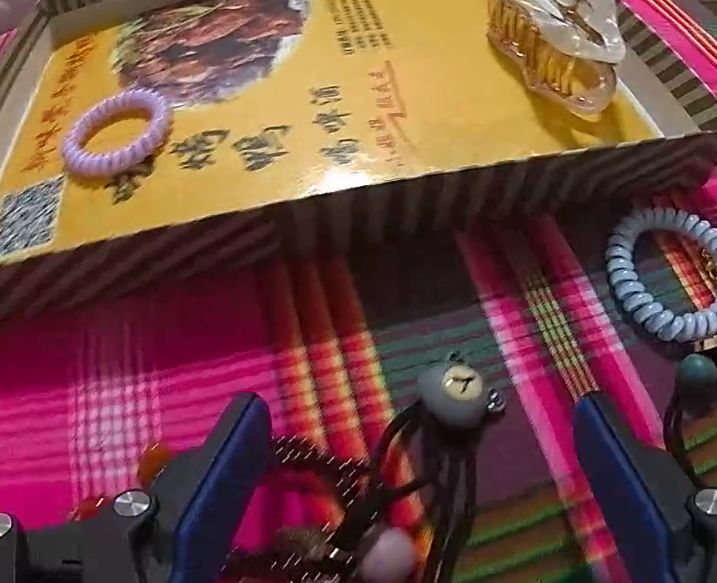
- Identify the one closer to the camera: point (198, 536) or point (544, 521).
- Point (198, 536).
- Identify the one closer to the camera: point (400, 345) or point (496, 506).
- Point (496, 506).
- Identify the one closer to the camera: point (250, 176) or point (343, 360).
- Point (343, 360).
